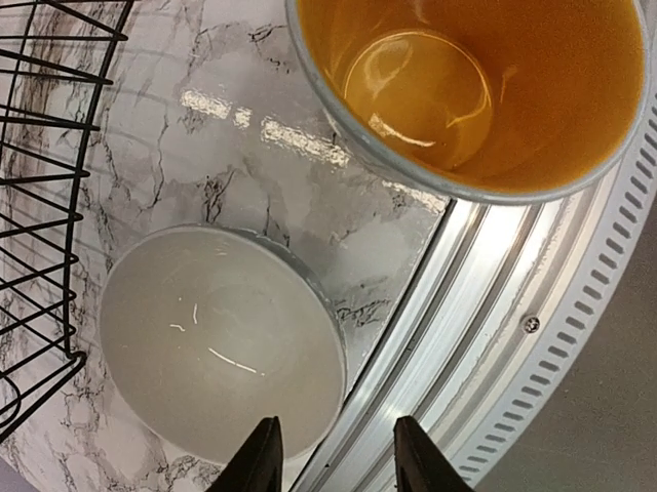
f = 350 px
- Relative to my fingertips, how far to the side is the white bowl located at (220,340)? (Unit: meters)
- 0.071 m to the left
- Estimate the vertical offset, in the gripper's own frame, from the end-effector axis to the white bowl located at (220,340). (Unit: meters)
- 0.043 m down
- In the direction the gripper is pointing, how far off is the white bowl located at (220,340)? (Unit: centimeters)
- 9.6 cm
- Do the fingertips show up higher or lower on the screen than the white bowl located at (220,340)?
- lower
